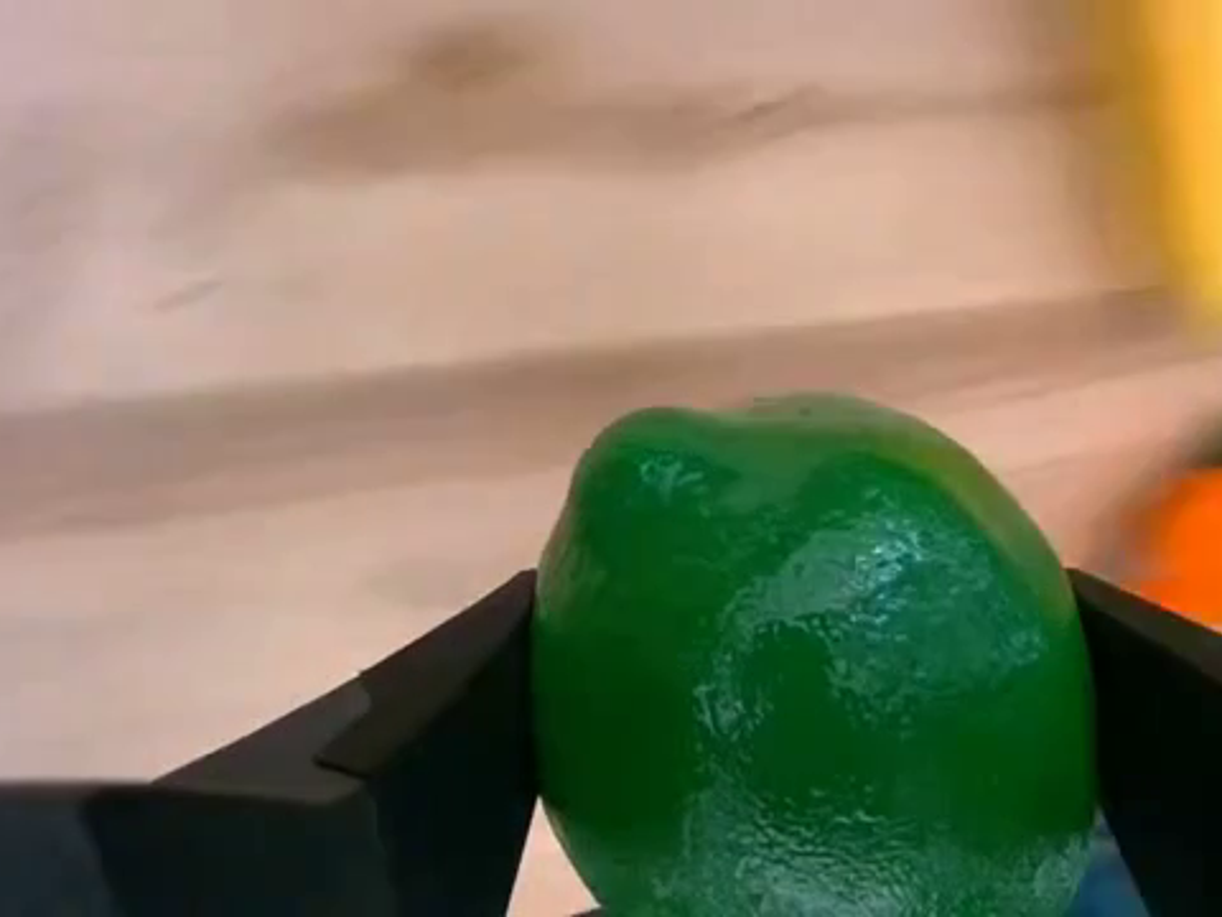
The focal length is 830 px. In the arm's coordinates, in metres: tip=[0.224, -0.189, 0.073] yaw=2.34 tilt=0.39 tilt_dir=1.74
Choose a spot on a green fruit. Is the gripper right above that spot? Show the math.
Green fruit: at (810, 683)
Where the gripper would land: (795, 609)
Error right in the image ~ -0.012 m
Error up in the image ~ 0.020 m (measured in the arm's xy plane; from this camera angle, the point appears below the landing spot)
Image right, in the arm's axes = (cos(yaw), sin(yaw)) = (cos(2.34), sin(2.34)) = (-0.696, 0.718)
Image up, in the arm's axes = (-sin(yaw), cos(yaw)) = (-0.718, -0.696)
Move = error right * image right + error up * image up = -0.012 * (-0.696, 0.718) + 0.020 * (-0.718, -0.696) = (-0.006, -0.023) m
New position = tip + move = (0.224, -0.189) + (-0.006, -0.023) = (0.218, -0.212) m
Length of the move = sqrt((-0.006)**2 + (-0.023)**2) = 0.024 m
Lined up (within 0.02 m)? 0.024 >= 0.02, so no
